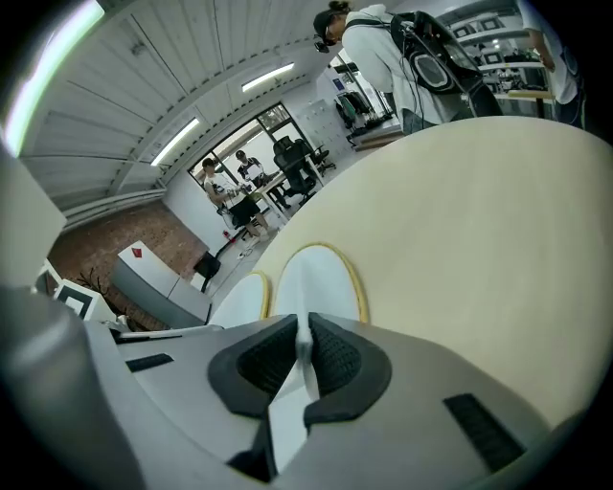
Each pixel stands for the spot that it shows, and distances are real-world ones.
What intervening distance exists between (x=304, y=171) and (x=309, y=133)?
8.658 feet

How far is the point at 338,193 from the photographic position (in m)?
0.330

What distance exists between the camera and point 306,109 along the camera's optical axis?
10.684 ft

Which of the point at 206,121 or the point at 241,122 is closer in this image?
the point at 206,121

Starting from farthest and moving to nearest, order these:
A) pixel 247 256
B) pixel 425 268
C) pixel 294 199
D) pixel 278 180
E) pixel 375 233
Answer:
pixel 294 199 > pixel 247 256 > pixel 278 180 > pixel 375 233 > pixel 425 268

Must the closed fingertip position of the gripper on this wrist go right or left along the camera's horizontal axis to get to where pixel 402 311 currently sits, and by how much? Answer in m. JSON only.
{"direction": "right", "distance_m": 0.094}

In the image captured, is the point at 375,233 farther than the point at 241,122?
No

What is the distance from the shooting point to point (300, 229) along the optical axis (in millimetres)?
316

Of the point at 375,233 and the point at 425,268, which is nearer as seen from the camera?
the point at 425,268

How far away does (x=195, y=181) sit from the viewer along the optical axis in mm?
3516

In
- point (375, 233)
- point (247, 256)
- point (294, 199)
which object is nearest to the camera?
point (375, 233)

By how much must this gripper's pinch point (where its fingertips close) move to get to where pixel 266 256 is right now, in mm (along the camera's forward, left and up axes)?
(209, 73, 21)

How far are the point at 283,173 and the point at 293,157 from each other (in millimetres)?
276

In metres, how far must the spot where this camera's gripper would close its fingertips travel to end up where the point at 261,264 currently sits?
0.211

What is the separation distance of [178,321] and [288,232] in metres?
2.441

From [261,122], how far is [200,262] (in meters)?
4.273

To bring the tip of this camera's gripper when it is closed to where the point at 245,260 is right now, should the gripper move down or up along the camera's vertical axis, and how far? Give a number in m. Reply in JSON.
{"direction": "down", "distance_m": 0.292}

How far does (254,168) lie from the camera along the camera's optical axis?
1.991 m

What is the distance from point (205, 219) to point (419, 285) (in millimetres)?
4977

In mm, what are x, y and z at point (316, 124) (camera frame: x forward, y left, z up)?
(3503, -404, 3403)

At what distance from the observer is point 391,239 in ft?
0.532

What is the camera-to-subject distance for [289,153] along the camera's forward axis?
1833mm

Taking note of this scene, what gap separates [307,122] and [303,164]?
2634mm

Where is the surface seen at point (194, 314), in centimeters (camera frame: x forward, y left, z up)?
(165.6, 152.9, -102.5)

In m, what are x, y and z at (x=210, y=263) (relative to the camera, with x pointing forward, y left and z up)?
(3.231, 2.293, -0.528)

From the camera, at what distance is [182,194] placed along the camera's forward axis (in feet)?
11.388

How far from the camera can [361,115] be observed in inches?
147.16
